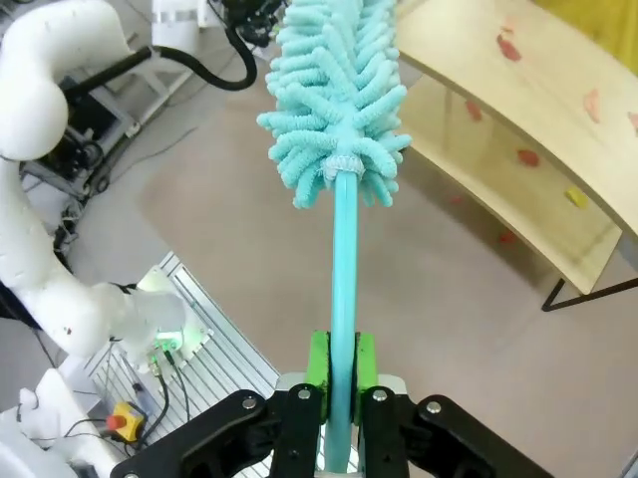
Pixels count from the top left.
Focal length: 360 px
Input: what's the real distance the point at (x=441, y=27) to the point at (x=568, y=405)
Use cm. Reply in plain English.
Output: My estimate is 57.8cm.
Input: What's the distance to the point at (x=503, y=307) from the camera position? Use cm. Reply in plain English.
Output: It's roughly 52.6cm from the lens.
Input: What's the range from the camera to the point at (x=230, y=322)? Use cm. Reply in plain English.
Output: The camera is 70.5cm from the point at (x=230, y=322).
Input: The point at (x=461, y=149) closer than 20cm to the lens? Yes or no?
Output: no
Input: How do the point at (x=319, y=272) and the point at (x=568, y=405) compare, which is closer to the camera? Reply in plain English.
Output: The closer one is the point at (x=568, y=405).
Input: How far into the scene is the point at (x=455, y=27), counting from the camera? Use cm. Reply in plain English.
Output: That's 30.9cm.
